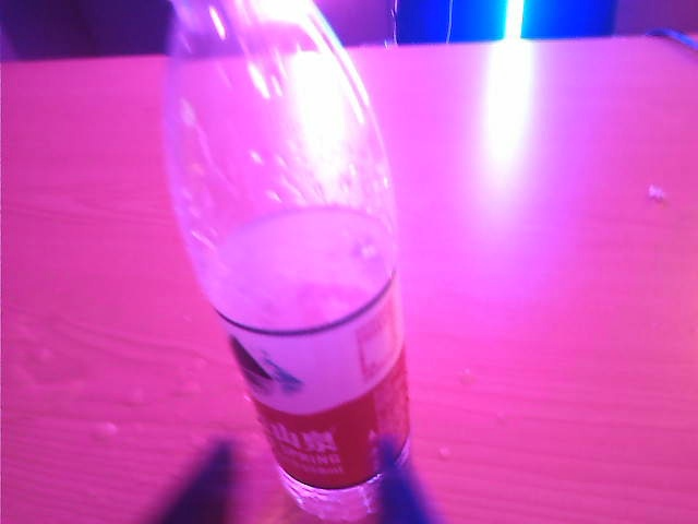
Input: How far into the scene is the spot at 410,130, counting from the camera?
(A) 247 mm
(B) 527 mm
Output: (B)
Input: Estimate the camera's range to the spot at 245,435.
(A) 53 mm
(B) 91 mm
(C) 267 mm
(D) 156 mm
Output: (C)
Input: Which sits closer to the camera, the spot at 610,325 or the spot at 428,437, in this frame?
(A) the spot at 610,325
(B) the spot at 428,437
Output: (B)
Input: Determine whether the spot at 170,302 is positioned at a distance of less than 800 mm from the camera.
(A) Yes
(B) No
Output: (A)
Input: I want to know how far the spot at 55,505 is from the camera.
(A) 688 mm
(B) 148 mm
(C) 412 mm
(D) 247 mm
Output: (D)
